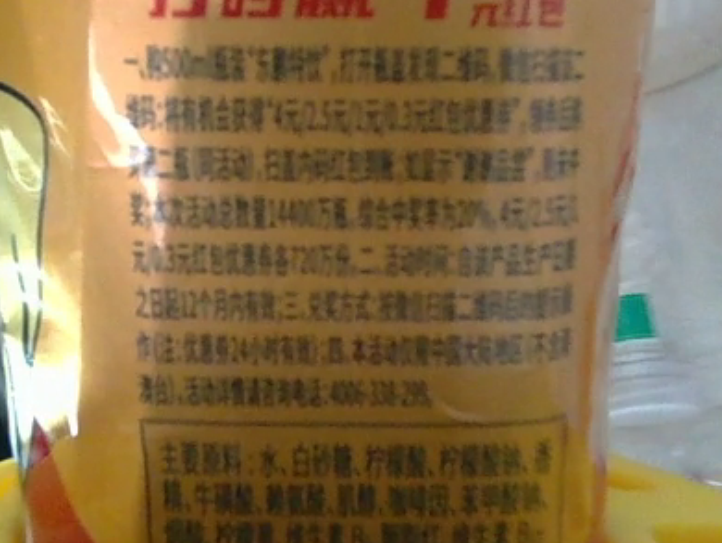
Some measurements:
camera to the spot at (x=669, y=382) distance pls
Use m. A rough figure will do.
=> 0.30 m
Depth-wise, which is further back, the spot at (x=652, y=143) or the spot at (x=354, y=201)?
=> The spot at (x=652, y=143)
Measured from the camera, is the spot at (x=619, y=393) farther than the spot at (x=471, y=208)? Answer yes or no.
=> Yes
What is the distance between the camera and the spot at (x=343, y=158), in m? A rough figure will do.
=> 0.05 m
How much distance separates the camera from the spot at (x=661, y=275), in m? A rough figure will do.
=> 0.35 m
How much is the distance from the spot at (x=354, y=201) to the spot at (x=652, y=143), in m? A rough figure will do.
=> 0.36 m
